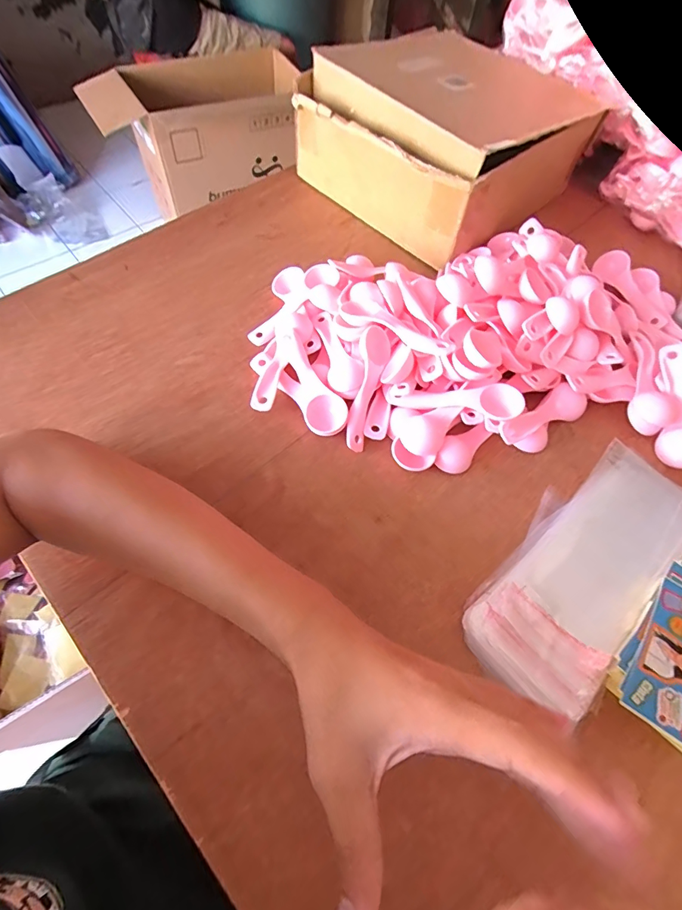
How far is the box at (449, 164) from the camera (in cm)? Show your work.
Opposite edges: (312, 51), (560, 194)
Real size parallel to the image plane ~ 36.9 cm
Size in pixels = sqrt((560 - 312)**2 + (194 - 51)**2) = 286 px
Focal length ~ 420 px
Depth = focal length * real size / size in pixels = 420 * 36.9 / 286 = 54.2 cm
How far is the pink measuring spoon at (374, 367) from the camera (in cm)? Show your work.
Opposite edges: (377, 325), (358, 452)
Real size parallel to the image plane ~ 11.5 cm
Size in pixels = sqrt((377 - 358)**2 + (452 - 325)**2) = 128 px
Depth = focal length * real size / size in pixels = 420 * 11.5 / 128 = 37.7 cm
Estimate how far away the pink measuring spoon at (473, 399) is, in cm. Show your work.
Opposite edges: (391, 401), (525, 401)
Real size parallel to the image plane ~ 11.9 cm
Size in pixels = 525 - 391 = 134 px
Depth = focal length * real size / size in pixels = 420 * 11.9 / 134 = 37.3 cm
